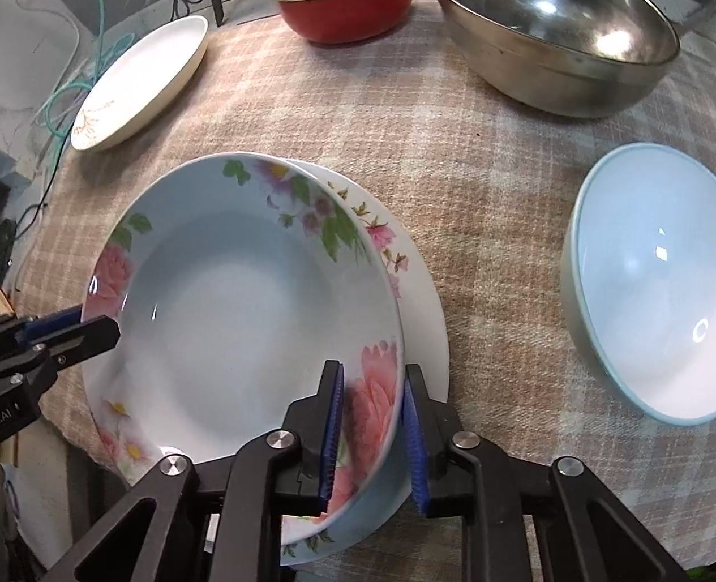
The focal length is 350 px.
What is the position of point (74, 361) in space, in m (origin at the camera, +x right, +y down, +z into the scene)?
(-0.137, 0.035, 0.125)

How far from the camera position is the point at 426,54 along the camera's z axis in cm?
19.5

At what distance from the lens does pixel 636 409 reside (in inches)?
3.19

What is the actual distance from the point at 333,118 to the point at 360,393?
0.526 feet

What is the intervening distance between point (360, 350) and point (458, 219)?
0.269 feet

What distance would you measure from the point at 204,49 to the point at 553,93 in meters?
0.276

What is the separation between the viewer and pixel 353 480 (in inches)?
4.22

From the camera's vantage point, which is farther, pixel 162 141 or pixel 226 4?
pixel 226 4

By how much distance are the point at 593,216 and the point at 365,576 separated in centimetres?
19.1

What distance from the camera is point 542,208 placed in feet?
0.512

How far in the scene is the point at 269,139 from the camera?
20.3cm

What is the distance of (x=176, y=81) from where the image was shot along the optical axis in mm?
216

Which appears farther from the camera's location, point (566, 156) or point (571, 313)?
point (566, 156)

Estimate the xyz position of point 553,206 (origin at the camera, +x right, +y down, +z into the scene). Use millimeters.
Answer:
(100, -43, 155)

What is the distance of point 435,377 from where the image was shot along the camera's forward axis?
0.401 ft

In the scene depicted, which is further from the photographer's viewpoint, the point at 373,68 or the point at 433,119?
the point at 373,68

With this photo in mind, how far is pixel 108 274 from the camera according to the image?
0.518ft

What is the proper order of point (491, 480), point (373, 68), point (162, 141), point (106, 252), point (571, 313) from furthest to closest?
1. point (162, 141)
2. point (373, 68)
3. point (106, 252)
4. point (571, 313)
5. point (491, 480)

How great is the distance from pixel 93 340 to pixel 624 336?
0.253 m

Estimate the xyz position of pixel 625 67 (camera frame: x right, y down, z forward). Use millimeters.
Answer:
(113, -94, 91)

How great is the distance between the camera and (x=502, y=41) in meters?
0.113

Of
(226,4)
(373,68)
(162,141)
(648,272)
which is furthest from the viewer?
(226,4)

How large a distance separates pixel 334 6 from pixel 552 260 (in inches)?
7.76
